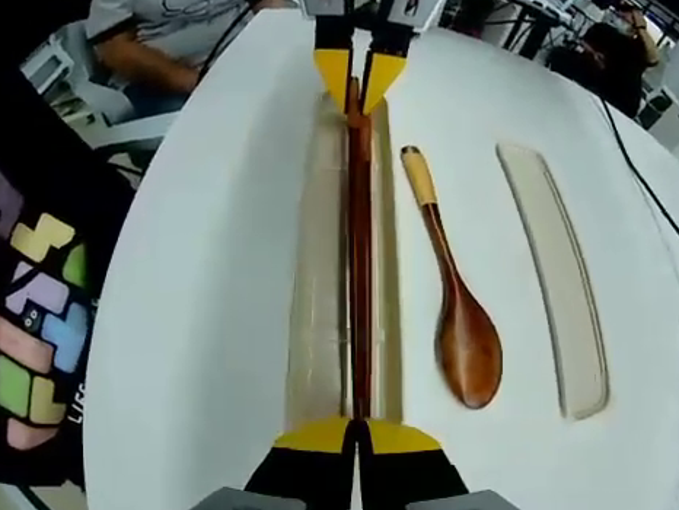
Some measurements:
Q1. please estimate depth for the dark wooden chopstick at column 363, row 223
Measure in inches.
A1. 7.1

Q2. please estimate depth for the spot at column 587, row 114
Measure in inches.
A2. 12.7

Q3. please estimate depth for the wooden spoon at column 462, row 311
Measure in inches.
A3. 6.2

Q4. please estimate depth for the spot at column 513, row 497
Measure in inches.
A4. 4.6

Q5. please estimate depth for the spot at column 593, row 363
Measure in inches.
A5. 6.1

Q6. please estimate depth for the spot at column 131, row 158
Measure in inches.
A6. 14.2

